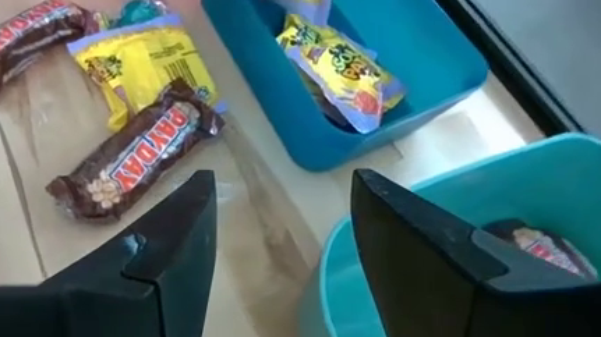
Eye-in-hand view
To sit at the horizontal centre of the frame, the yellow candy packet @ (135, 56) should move right.
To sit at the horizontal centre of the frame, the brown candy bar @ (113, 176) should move right.
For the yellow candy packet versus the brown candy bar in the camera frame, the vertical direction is up.
